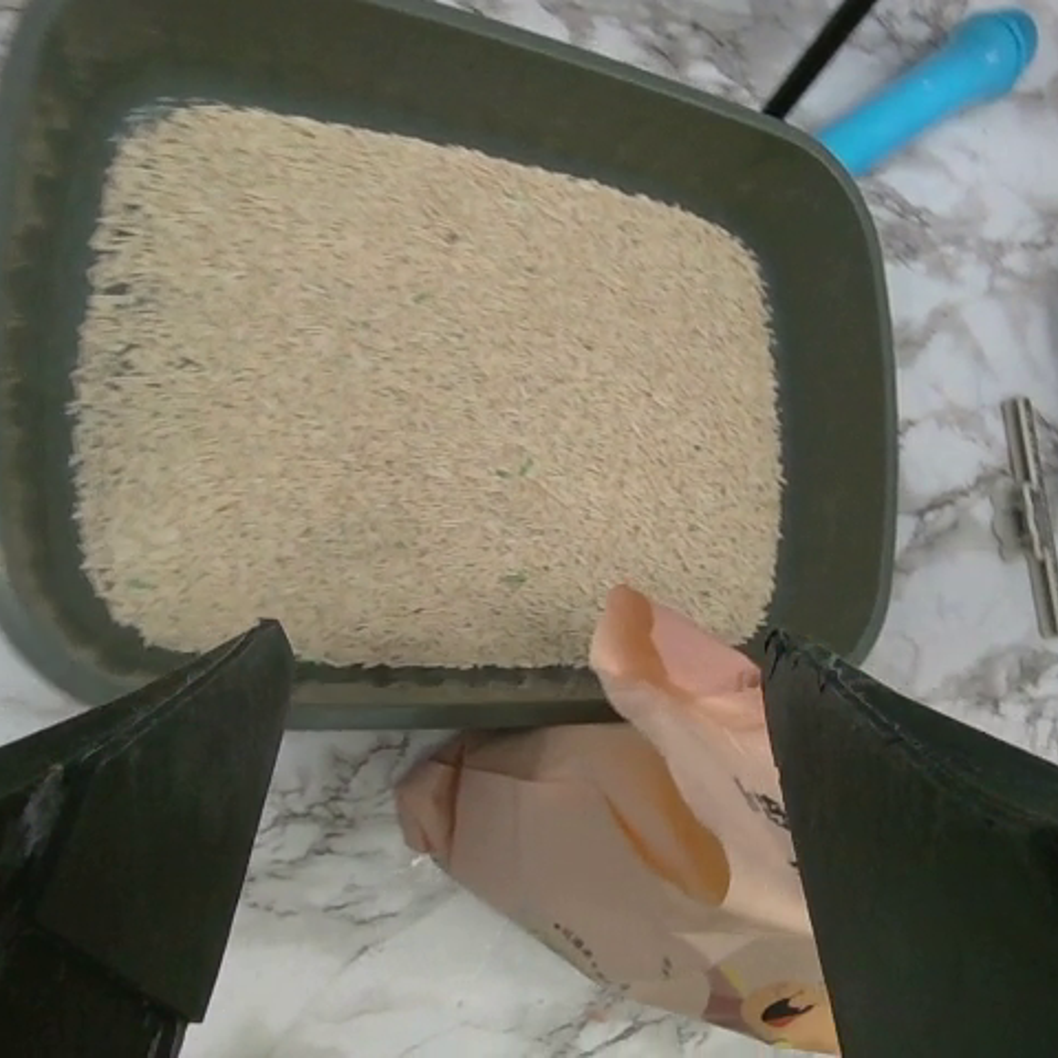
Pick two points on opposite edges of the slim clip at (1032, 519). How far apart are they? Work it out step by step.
Actual span ≈ 15.0 cm
Edges: (1012, 397), (1052, 638)
Apparent span = sqrt((1052 - 1012)^2 + (638 - 397)^2) = 244 px
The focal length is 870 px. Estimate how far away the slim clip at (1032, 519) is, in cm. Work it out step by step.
Distance = focal length * actual span / apparent span = 870 * 15.0 / 244 = 53.5 cm
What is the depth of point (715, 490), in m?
0.41
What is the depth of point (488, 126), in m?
0.37
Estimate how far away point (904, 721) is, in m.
0.10
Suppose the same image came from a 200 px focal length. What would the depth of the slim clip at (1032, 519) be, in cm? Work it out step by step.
Distance = focal length * actual span / apparent span = 200 * 15.0 / 244 = 12.3 cm
